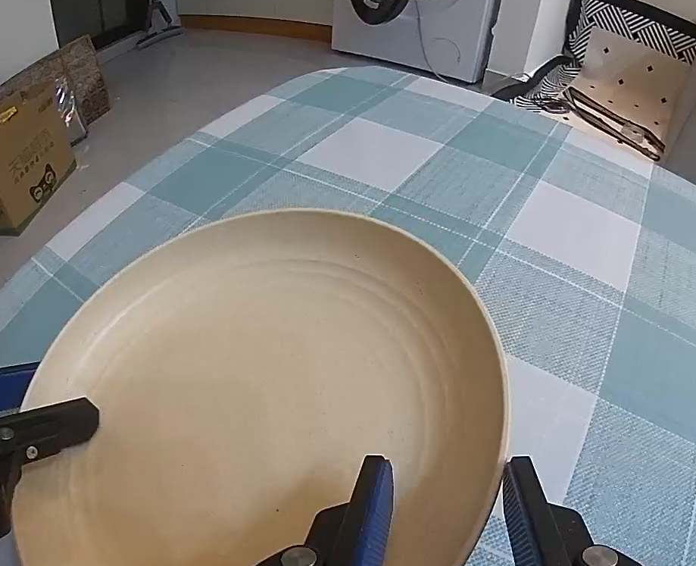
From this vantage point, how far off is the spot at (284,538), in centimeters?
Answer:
Maybe 13.5 cm.
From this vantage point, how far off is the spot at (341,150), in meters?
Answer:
Estimated at 0.318 m.
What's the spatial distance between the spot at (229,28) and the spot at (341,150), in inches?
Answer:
My estimate is 87.2 in.
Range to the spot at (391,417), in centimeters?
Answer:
15.9 cm from the camera.
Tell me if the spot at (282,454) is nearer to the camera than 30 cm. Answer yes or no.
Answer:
Yes
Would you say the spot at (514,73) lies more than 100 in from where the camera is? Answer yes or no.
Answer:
No
